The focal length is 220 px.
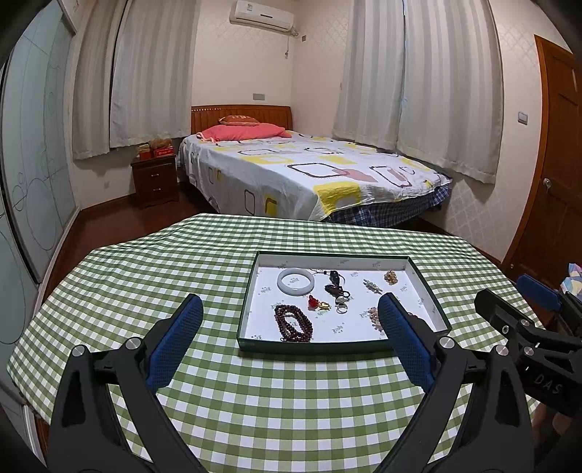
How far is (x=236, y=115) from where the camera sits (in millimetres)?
2354

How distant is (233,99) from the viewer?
7.580ft

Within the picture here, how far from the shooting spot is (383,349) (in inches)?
11.17

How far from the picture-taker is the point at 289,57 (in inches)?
94.27

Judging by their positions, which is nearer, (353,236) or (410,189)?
(353,236)

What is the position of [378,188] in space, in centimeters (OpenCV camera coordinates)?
(37.1, -20.0, 89.2)

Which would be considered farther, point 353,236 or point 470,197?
point 470,197

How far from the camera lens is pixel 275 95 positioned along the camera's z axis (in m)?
2.599

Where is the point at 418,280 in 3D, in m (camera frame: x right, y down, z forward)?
(0.260, 0.092, 0.401)

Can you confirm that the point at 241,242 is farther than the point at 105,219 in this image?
No

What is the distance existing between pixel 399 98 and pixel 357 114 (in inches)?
20.21

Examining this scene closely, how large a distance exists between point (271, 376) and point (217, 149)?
1534mm

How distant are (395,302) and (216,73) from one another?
2.879 metres

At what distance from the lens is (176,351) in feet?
0.261

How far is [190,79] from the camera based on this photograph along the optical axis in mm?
1761

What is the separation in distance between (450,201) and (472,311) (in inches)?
61.65

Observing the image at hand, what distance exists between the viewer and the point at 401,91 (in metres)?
1.498
